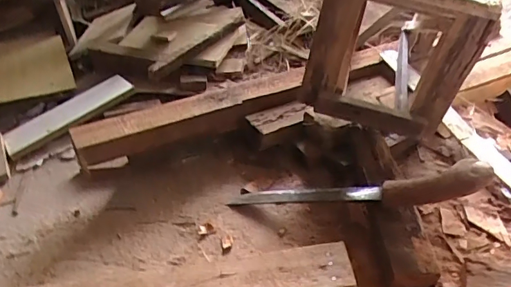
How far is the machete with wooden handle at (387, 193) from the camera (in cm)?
63.6
